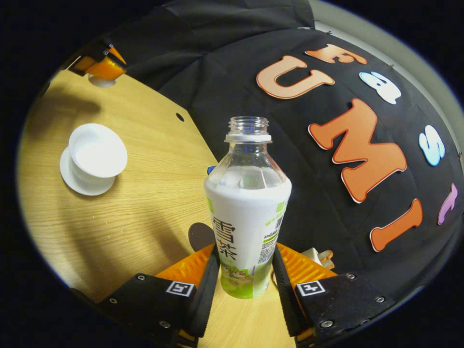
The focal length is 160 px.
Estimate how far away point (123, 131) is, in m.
0.265
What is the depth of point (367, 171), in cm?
42.2
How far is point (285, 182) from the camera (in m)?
0.084
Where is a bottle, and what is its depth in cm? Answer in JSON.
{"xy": [248, 185], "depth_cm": 7.6}
